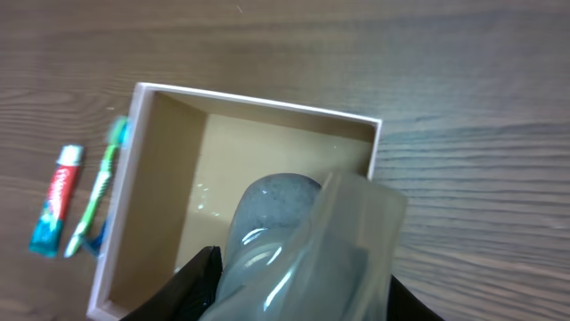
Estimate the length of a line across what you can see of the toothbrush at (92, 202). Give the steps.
Physical size ≈ 18.7 cm
Edge pixels: (73, 254), (124, 117)
Size in the image = √((124 - 73)² + (254 - 117)²) = 146 px
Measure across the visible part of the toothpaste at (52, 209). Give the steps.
Physical size ≈ 14.7 cm
Edge pixels: (41, 253), (69, 145)
Size in the image = √((69 - 41)² + (253 - 145)²) = 112 px
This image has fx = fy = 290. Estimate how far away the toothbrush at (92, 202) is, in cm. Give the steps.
Distance = focal length · physical size / size in the image = 290 · 18.7 / 146 = 37.1 cm
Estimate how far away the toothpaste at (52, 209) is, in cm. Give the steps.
Distance = focal length · physical size / size in the image = 290 · 14.7 / 112 = 38.1 cm
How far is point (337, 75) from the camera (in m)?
0.296
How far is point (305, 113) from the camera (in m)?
0.210
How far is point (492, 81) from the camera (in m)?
0.257
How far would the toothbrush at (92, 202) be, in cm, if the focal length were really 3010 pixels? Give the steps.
Distance = focal length · physical size / size in the image = 3010 · 18.7 / 146 = 385.5 cm
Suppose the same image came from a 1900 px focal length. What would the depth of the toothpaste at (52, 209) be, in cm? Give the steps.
Distance = focal length · physical size / size in the image = 1900 · 14.7 / 112 = 249.4 cm
